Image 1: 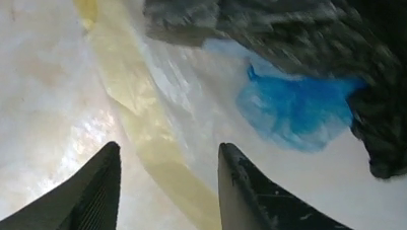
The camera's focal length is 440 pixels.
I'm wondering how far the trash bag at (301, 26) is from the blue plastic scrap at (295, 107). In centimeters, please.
~9.4 centimetres.
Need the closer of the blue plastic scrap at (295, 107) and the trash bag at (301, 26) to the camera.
The trash bag.
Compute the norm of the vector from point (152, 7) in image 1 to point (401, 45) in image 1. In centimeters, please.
~11.9 centimetres.
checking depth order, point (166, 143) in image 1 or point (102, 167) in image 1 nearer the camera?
Point (102, 167) in image 1.
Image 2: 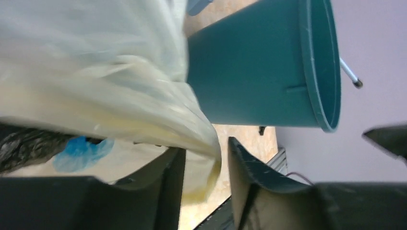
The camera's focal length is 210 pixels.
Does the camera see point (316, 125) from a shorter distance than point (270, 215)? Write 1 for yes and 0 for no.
0
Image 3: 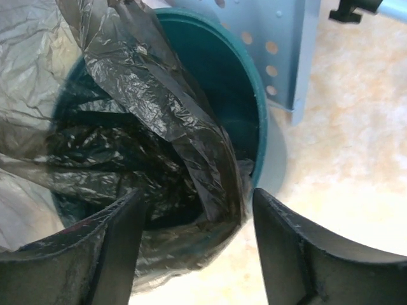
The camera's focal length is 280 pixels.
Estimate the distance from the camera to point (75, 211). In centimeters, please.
~29.0 centimetres.
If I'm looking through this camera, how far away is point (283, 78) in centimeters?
~40.2 centimetres.
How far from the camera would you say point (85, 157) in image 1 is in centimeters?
~26.8 centimetres.
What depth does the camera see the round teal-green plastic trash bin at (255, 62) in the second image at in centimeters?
~28.3 centimetres.
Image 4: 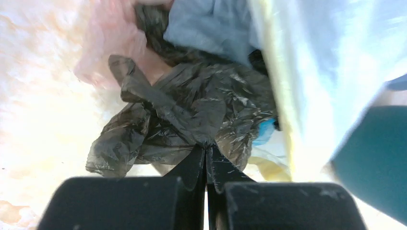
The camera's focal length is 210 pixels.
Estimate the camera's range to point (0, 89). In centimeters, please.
~25.0 centimetres.
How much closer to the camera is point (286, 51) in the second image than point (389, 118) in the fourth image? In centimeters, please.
11.0 centimetres.
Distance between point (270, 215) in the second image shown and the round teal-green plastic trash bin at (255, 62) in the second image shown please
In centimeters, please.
~25.5 centimetres.
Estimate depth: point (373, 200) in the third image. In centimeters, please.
~39.9 centimetres.
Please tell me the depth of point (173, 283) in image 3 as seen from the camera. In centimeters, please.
~52.1 centimetres.
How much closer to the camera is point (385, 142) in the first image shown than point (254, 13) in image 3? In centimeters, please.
9.0 centimetres.
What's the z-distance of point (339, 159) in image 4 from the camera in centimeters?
~41.7 centimetres.
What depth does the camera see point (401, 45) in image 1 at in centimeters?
~21.3 centimetres.
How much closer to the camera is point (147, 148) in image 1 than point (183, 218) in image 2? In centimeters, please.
14.5 centimetres.
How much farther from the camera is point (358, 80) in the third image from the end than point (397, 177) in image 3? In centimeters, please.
18.1 centimetres.
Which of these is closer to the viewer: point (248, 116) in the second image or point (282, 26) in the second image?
Point (282, 26) in the second image.
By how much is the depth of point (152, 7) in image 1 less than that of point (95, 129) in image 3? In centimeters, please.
10.2 centimetres.
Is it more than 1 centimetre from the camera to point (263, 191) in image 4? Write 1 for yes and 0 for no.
1
